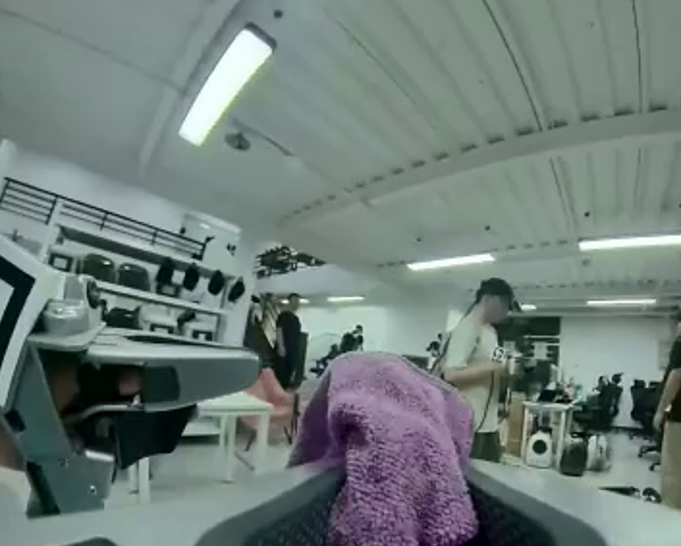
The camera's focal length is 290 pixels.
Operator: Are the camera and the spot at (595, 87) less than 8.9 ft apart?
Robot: Yes
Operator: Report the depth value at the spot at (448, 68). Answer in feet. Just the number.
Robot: 5.5
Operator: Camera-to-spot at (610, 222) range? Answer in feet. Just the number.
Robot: 8.3
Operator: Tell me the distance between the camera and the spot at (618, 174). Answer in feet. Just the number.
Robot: 6.2
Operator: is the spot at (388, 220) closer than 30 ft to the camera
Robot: Yes
